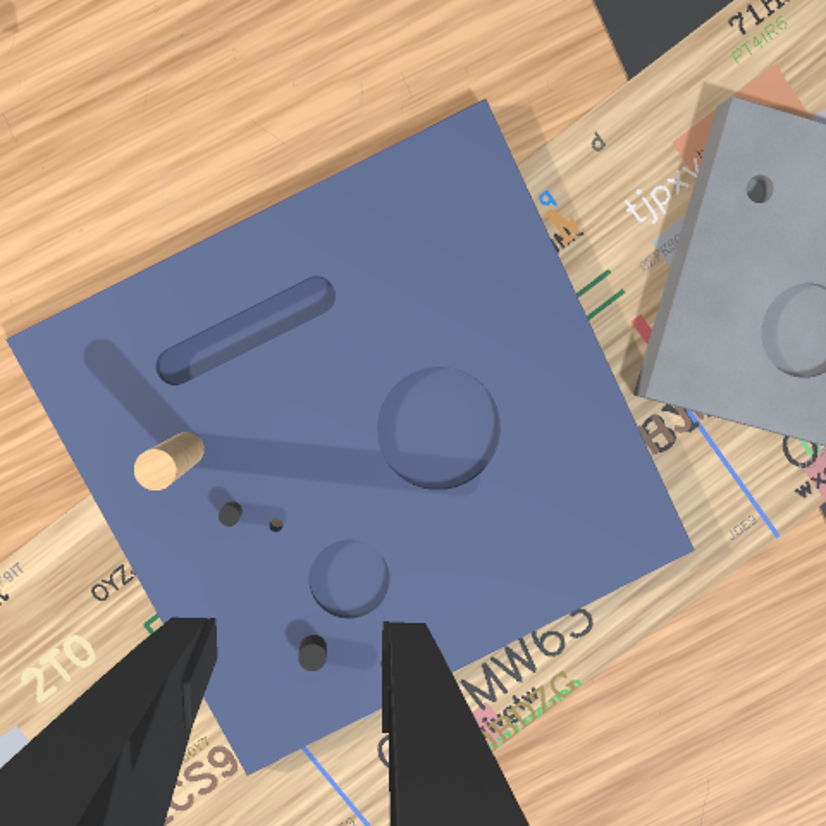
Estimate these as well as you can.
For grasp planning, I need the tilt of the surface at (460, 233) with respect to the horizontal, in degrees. 0°.
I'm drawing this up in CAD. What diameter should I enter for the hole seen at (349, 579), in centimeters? 3 cm.
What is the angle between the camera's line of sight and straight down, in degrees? 8°.
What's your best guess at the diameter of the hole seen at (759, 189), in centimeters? 1 cm.
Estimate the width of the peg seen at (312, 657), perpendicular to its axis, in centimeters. 1 cm.
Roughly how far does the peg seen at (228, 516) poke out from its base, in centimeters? 1 cm.
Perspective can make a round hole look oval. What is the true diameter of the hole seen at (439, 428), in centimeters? 5 cm.
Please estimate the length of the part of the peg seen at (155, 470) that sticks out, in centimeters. 5 cm.
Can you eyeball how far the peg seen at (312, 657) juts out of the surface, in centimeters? 1 cm.
